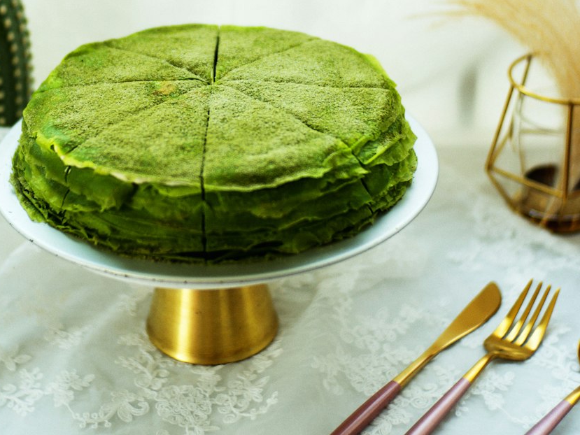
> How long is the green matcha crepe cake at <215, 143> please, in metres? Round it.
0.18
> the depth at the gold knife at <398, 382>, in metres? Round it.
0.56
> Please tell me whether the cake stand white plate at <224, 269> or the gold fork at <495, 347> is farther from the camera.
gold fork
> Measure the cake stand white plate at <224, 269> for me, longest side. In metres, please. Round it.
0.18
